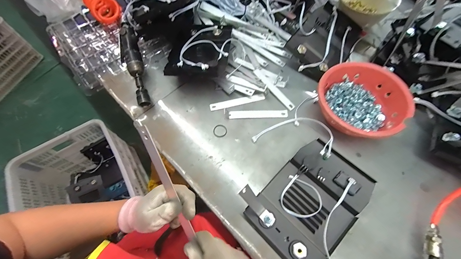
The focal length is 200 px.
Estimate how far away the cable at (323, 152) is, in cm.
43.7
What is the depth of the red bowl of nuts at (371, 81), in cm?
43.4
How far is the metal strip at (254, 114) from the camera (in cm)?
47.7
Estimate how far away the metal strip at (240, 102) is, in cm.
49.3
